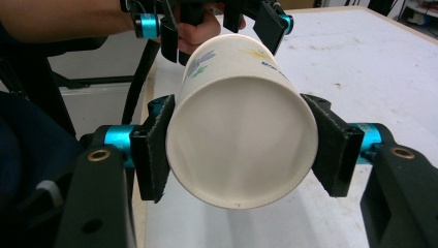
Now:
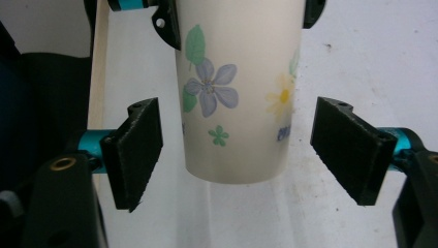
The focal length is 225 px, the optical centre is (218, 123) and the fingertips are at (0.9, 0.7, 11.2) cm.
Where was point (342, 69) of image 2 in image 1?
[356, 99]
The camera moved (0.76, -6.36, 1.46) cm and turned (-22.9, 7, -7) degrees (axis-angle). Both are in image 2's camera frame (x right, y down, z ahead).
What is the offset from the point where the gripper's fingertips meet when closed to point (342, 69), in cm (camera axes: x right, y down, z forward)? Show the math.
Same point in image 1: (356, 99)
Lens distortion: small
Corrected for the turn = (356, 99) rotated by (22.9, -7, 7) degrees = (341, 21)
Parallax in y = 21 - 69 = -48 px
Pixels from centre = 21 - 123 = -102 px
Depth = (focal length * move down - pixels from centre * move ahead) / parallax = (225 * (-6.36) - (-102) * 1.46) / (-48) = (-1431 - (-148.92)) / (-48) = -1282.08 / (-48) = 26.7 cm
Right of the camera = (x - centre x) * depth / focal length = (342 - 218) * 26.7 / 225 = 14.7 cm
Down from the camera = (y - centre y) * depth / focal length = (69 - 123) * 26.7 / 225 = -6.4 cm
From the fingertips = (right, down, depth) - fingertips = (14.7, -6.4, 26.7) - (0.9, 0.7, 11.2) = (13.8, -7.1, 15.5) cm
Between the fingers? no
